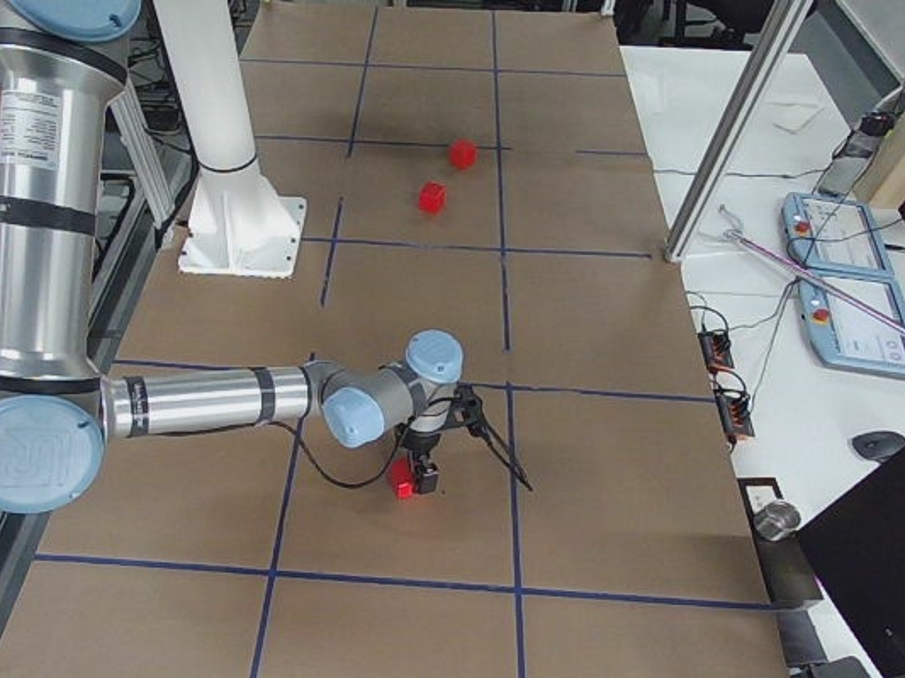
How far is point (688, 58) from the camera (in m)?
2.18
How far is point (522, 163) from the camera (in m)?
1.66
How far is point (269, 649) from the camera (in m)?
0.95
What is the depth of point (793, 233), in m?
1.62
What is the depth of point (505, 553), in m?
1.04
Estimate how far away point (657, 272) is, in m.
1.42
